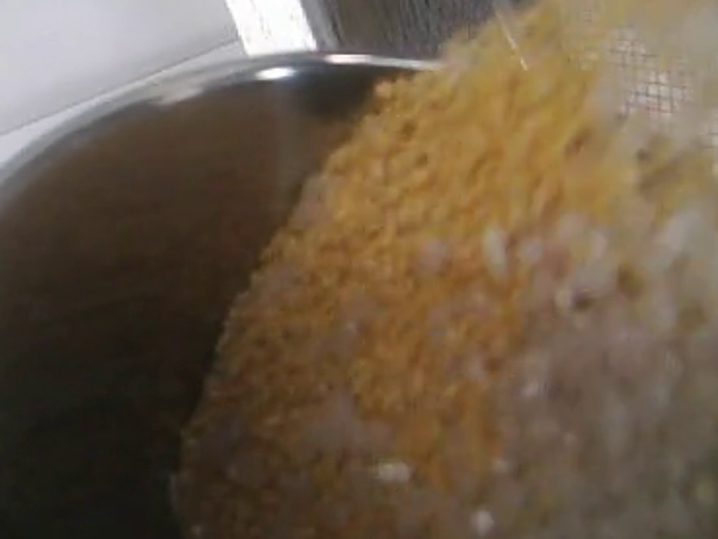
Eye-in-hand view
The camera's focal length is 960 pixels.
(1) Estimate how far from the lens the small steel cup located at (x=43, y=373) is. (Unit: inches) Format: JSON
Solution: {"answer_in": 4.1}
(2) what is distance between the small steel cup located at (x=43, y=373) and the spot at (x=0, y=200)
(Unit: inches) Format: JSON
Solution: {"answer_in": 0.8}
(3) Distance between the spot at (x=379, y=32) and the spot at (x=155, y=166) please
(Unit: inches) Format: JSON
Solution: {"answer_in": 3.5}
